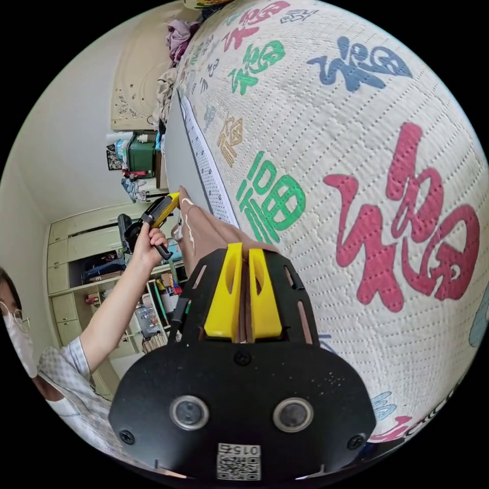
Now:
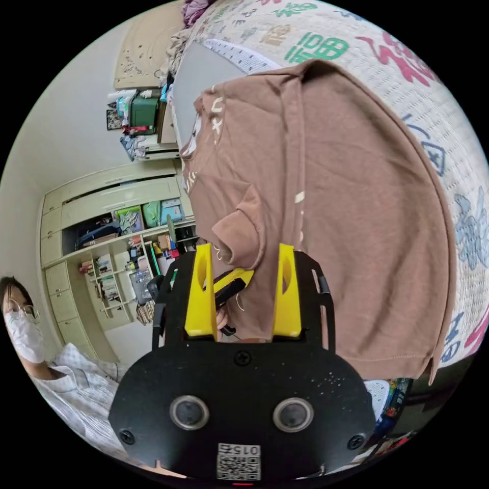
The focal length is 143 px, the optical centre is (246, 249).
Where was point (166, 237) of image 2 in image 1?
[168, 275]
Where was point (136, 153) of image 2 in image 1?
[137, 196]
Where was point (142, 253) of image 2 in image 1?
[146, 291]
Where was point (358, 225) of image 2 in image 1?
hidden
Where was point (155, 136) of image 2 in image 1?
[154, 180]
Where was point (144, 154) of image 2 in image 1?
[145, 197]
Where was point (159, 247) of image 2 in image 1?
[163, 284]
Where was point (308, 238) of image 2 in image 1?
hidden
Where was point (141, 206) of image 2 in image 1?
hidden
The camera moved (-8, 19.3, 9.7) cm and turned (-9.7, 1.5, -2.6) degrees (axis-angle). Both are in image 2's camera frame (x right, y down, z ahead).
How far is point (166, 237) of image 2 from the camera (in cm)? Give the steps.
Same point in image 1: (168, 275)
Lens distortion: too large to triangulate
Depth ≈ 195.7 cm
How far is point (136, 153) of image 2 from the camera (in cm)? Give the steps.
Same point in image 1: (137, 196)
Lens distortion: too large to triangulate
Depth ≈ 119.9 cm
